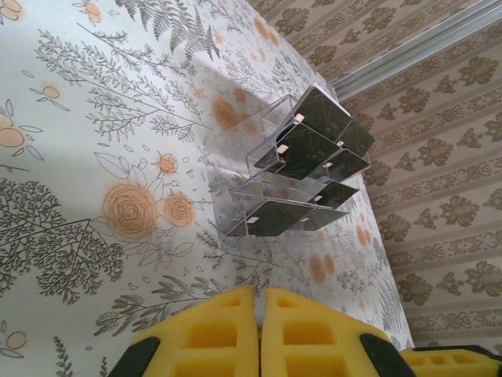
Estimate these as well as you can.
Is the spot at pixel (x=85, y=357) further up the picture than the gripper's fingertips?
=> No
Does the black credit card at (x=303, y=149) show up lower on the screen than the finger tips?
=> No
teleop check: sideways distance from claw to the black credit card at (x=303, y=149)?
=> Right 43 mm
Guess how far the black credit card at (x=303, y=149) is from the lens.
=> 276 mm
